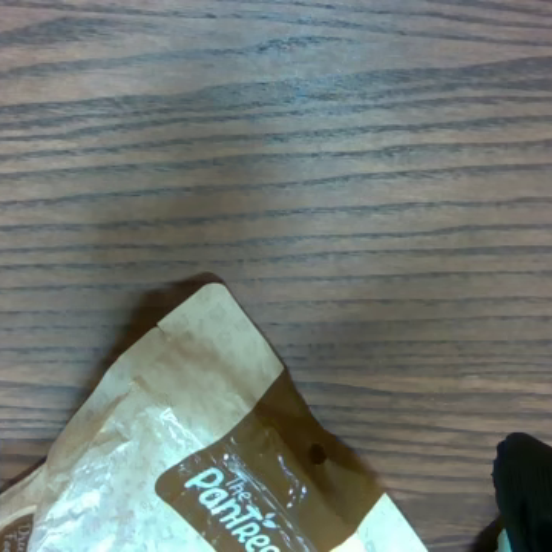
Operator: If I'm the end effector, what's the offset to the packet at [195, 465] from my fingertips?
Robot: 2.1 cm to the left / 5.8 cm down / 5.5 cm forward
